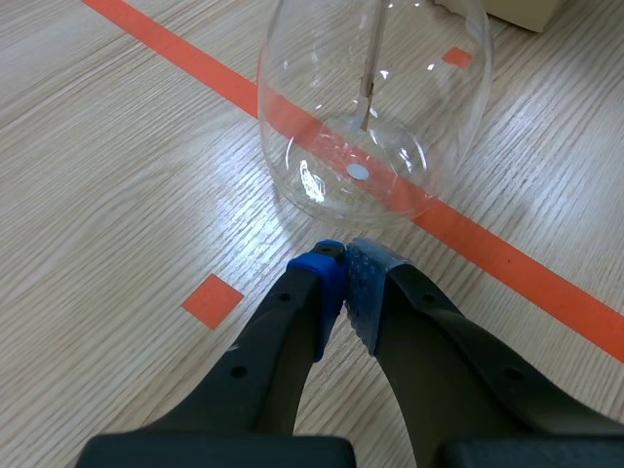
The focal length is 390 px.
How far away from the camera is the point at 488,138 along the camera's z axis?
0.212 metres

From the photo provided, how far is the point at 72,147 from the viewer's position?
21.1cm

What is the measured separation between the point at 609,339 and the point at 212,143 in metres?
0.212

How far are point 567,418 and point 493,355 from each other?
0.72 inches

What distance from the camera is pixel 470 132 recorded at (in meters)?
0.215

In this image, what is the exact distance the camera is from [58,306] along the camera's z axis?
170mm

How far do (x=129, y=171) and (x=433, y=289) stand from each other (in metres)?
0.171

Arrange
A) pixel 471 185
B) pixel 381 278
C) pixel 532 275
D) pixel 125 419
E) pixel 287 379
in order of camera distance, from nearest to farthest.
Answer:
pixel 287 379 < pixel 381 278 < pixel 125 419 < pixel 532 275 < pixel 471 185

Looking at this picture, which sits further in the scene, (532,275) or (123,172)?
(123,172)

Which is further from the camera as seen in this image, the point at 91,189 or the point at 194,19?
the point at 194,19

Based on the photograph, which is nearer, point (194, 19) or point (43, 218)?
point (43, 218)

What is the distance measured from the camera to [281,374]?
8.5 centimetres

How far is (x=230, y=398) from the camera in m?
0.073

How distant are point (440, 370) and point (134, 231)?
15.6cm

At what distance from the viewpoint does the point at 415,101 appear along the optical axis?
0.739 feet

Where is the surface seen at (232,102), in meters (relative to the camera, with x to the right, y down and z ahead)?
(-0.049, -0.082, 0.226)

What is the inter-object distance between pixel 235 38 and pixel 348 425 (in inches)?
9.50

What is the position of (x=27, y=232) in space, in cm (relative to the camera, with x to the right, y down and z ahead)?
(-14.2, -0.5, 18.7)

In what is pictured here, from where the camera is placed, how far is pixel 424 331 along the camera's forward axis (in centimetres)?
9.8

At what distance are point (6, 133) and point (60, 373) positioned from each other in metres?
0.150

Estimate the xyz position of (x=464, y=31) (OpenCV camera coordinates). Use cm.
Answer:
(10.0, -14.1, 25.5)

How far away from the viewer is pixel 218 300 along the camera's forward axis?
171 millimetres

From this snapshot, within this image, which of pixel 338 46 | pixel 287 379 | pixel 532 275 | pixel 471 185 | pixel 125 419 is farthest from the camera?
pixel 338 46
